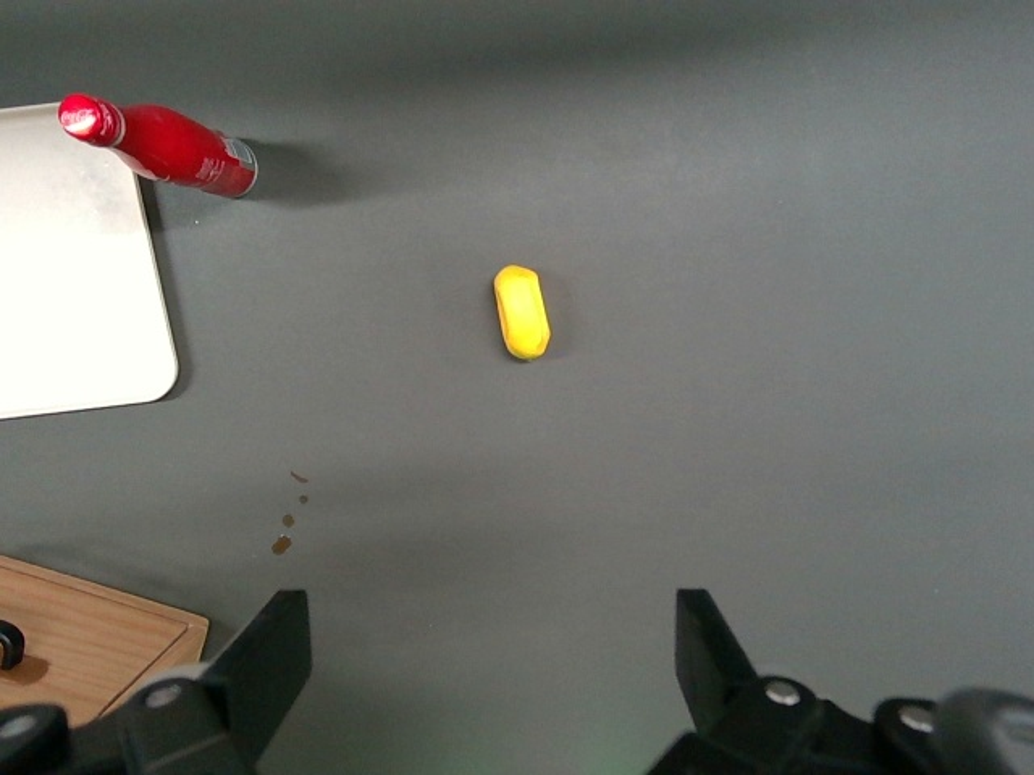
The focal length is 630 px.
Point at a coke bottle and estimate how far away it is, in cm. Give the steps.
Pixel: (162, 142)
Edges: (142, 175), (171, 111)
Size in pixels = √((171 - 142)² + (175 - 111)²) = 70 px
True size ≈ 5.0 cm
Depth = focal length × true size / size in pixels = 630 × 5.0 / 70 = 45.0 cm
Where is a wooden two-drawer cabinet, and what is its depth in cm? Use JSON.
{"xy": [79, 628], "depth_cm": 55.6}
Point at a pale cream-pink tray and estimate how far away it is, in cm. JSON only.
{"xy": [73, 273], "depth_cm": 56.4}
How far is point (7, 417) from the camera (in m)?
0.586
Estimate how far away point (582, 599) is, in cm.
63.0
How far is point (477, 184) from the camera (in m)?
0.554
